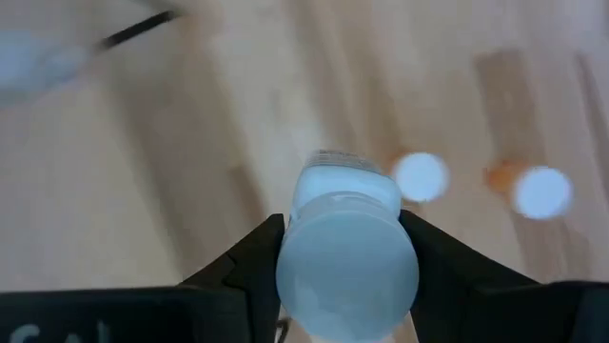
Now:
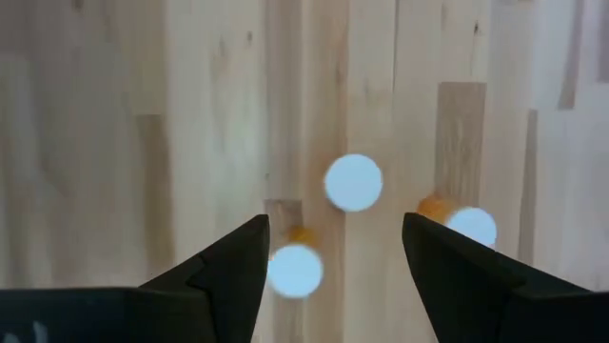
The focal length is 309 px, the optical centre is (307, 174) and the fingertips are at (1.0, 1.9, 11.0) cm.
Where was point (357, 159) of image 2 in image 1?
[417, 159]
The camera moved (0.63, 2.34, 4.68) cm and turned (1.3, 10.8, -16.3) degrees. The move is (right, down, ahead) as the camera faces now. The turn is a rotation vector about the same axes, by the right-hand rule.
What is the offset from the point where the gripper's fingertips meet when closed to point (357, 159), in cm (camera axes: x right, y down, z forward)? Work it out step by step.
In image 1: (417, 159)
Lens distortion: small
Corrected for the turn = (417, 159) rotated by (-1.3, -10.8, 16.3) degrees = (354, 188)
Parallax in y = 188 - 159 = 29 px
Pixels from centre = 188 - 174 = 14 px
Depth = (focal length * move down - pixels from centre * move ahead) / parallax = (309 * 2.34 - 14 * 4.68) / 29 = (723.06 - 65.52) / 29 = 657.54 / 29 = 22.7 cm
Right of the camera = (x - centre x) * depth / focal length = (357 - 307) * 22.7 / 309 = 3.7 cm
Down from the camera = (y - centre y) * depth / focal length = (159 - 174) * 22.7 / 309 = -1.1 cm
Offset = (right, down, depth) - fingertips = (3.7, -1.1, 22.7) - (1.0, 1.9, 11.0) = (2.7, -3.0, 11.7) cm
Would closing now pinch that exact spot? no
